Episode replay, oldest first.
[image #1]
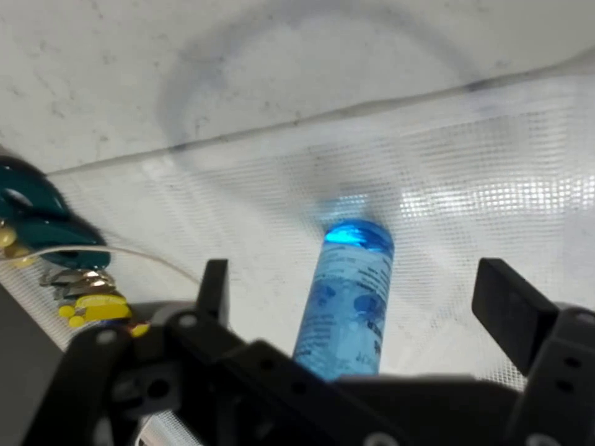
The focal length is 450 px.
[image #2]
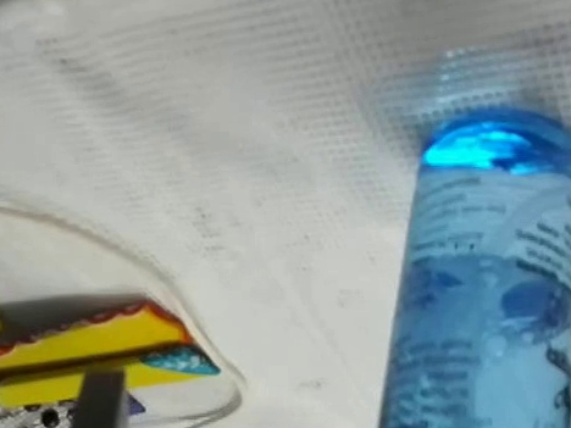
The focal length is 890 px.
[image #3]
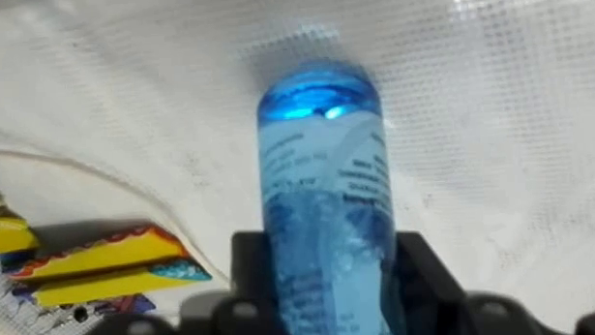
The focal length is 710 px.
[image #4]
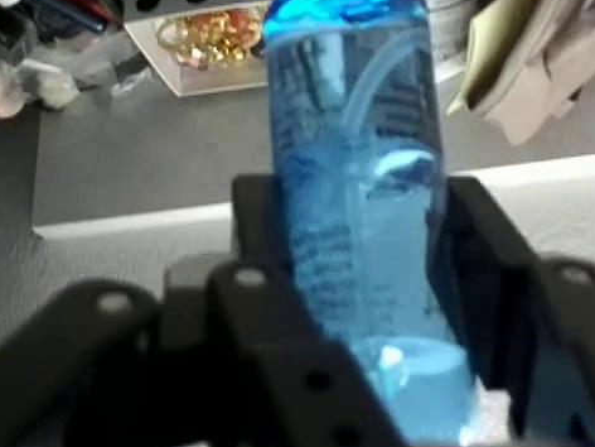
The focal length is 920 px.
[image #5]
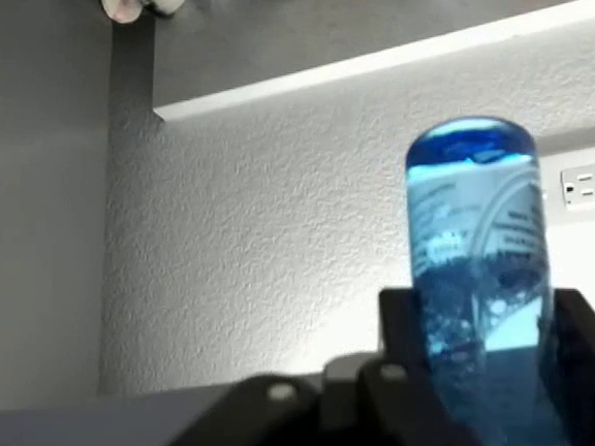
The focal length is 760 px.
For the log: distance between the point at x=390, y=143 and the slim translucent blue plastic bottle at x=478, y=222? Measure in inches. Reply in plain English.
approx 19.3 in

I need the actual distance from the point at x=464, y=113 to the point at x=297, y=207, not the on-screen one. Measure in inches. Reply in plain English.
approx 6.3 in

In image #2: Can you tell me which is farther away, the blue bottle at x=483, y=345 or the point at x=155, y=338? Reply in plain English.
Probably the point at x=155, y=338.

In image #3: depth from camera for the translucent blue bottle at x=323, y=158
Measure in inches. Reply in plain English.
Looks like 6.0 in.

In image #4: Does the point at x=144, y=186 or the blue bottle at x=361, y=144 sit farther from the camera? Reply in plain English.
I'd go with the point at x=144, y=186.

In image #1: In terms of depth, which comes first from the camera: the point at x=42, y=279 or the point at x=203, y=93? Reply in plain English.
The point at x=203, y=93, I think.

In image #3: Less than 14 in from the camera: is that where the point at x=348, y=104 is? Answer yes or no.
Yes

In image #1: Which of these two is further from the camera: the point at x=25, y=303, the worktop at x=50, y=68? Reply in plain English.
Farther: the point at x=25, y=303

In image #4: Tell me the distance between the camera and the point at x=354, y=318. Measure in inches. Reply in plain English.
Approximately 5.9 in.

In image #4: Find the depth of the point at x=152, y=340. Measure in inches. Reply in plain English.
Maybe 4.7 in.

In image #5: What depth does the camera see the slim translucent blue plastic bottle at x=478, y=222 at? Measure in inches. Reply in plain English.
Looks like 6.0 in.

